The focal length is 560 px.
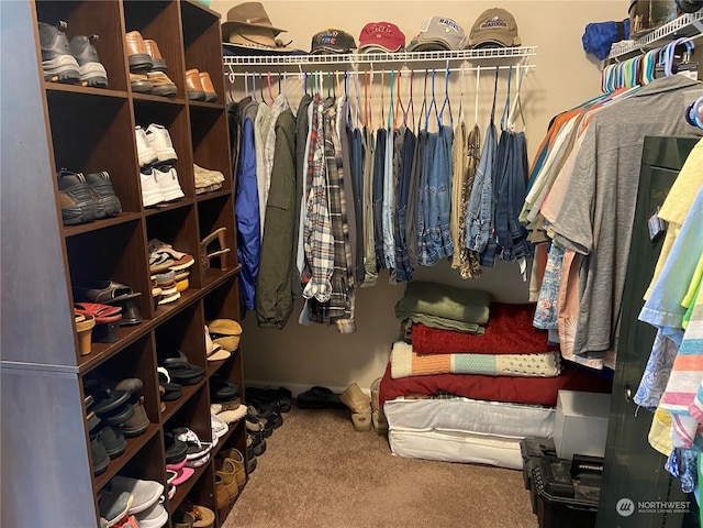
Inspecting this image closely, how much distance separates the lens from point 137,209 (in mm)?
1522

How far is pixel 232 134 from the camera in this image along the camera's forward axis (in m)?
2.38

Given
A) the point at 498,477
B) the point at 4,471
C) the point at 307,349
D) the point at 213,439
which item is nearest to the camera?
the point at 4,471

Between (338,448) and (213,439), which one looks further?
(338,448)

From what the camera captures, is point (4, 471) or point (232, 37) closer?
point (4, 471)

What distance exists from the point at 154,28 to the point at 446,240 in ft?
4.30

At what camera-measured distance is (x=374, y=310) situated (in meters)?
2.86

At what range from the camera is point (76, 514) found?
138 cm

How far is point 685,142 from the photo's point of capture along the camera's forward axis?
1.14 m

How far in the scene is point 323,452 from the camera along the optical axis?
2555mm

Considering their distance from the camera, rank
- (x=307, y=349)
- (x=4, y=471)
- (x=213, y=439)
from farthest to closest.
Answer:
(x=307, y=349) > (x=213, y=439) > (x=4, y=471)

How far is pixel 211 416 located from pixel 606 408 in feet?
4.96

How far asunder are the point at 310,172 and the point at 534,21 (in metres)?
1.20

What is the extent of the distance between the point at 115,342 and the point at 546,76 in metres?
2.07

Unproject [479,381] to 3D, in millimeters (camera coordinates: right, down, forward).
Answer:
(558, 510, 2428)

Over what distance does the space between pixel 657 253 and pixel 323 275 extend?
49.1 inches

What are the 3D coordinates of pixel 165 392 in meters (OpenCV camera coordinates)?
(-0.59, 0.41, 1.77)

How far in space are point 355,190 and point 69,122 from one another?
3.62 feet

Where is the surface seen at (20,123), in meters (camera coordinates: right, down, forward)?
(-0.70, -0.30, 1.18)

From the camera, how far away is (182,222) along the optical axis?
188 centimetres

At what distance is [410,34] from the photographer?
2527 mm

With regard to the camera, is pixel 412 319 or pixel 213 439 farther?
pixel 412 319

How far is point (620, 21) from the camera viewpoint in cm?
234
